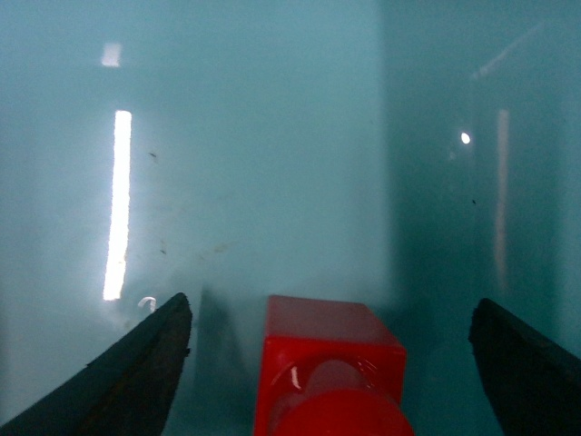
The z-distance from the camera to the red block at (328,362) is 8 centimetres.
Looking through the camera, the spot at pixel (54,321) is about 11 centimetres away.
The spot at pixel (385,29) appears at a camera distance of 11 centimetres.
